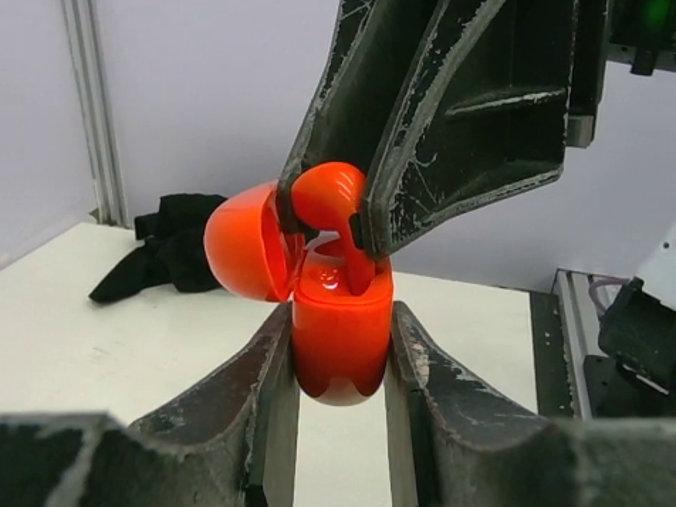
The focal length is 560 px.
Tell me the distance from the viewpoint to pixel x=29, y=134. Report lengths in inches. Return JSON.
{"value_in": 30.6}
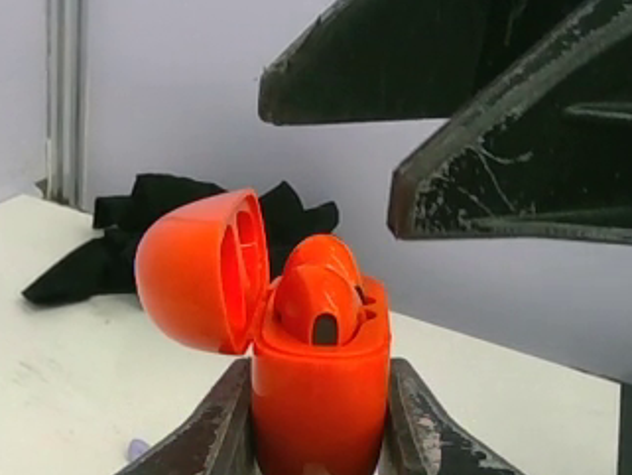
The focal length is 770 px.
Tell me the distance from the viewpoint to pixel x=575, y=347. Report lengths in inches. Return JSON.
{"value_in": 32.2}
